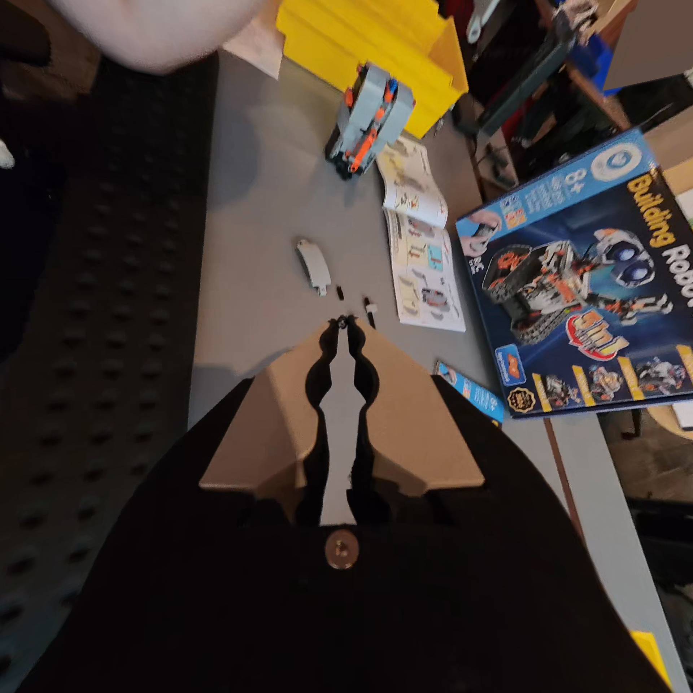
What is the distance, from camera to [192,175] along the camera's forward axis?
11.02 inches

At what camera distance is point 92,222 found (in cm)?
22.5

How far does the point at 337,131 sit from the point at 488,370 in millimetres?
393

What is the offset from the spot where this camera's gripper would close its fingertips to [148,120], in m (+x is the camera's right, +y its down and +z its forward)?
(-0.185, -0.201, 0.122)

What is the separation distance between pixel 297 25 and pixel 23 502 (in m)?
0.59

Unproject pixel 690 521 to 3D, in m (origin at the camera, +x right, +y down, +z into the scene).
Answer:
(1.683, 0.857, 1.422)

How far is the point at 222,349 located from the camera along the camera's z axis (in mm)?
262

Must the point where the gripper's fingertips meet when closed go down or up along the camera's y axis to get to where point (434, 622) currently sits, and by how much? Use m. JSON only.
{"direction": "down", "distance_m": 0.053}

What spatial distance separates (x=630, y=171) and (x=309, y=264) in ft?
1.31

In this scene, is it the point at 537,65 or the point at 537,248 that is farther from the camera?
the point at 537,65

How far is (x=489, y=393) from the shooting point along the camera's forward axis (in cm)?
40.7

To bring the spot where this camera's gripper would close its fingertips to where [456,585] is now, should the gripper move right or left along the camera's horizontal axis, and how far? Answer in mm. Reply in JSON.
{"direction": "right", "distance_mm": 19}

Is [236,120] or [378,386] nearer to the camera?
[378,386]

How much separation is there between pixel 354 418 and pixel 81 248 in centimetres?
26.8

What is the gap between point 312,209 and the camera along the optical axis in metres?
0.37

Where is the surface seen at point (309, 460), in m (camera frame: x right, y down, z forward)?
(-0.009, 0.028, 0.071)

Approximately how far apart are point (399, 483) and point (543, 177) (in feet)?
1.65

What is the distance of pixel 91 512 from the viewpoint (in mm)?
176

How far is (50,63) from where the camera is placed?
1.021 ft

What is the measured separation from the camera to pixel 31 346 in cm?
18.6

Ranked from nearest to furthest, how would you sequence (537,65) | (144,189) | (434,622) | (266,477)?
1. (434,622)
2. (266,477)
3. (144,189)
4. (537,65)

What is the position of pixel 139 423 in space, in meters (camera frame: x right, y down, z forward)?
(-0.143, 0.053, 0.200)

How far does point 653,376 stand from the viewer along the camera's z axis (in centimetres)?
31.1

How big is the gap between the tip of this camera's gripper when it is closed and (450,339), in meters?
0.30

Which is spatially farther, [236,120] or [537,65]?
[537,65]

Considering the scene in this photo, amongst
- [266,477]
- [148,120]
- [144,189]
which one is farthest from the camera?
[148,120]

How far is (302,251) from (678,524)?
2.29 m
